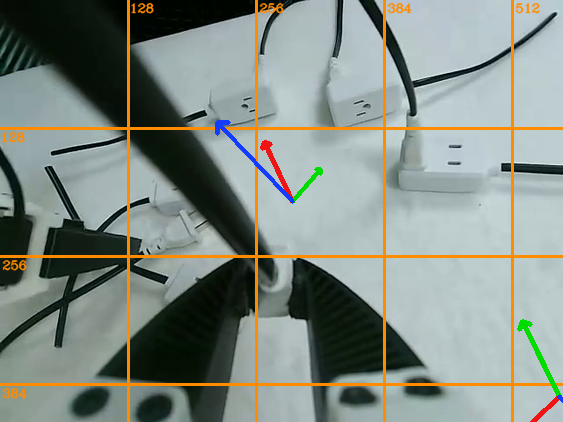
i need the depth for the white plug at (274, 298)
12.1 cm
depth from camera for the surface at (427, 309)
21.5 cm
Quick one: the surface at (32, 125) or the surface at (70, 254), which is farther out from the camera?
the surface at (32, 125)
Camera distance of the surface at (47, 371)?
26.2 cm
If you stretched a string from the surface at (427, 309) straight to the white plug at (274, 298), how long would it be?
12.8 cm
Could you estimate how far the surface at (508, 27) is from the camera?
29.7 cm
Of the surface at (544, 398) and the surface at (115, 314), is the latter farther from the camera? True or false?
true
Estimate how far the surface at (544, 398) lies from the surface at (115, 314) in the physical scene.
24.5 cm
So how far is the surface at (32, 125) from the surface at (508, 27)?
43.4 cm
